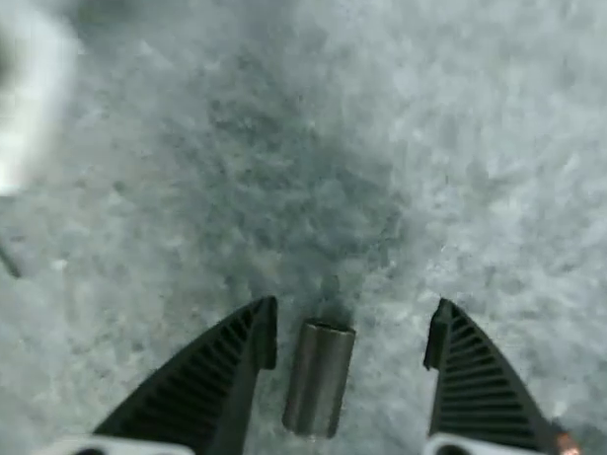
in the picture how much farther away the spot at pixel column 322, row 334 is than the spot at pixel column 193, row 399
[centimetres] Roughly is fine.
around 5 cm
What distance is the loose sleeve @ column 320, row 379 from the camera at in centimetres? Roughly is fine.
around 14 cm
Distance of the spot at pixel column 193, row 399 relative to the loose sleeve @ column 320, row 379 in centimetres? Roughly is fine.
around 6 cm
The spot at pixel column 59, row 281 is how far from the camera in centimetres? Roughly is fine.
around 17 cm
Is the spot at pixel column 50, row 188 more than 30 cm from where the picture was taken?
no
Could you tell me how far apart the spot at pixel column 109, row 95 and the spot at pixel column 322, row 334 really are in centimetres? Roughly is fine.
around 12 cm
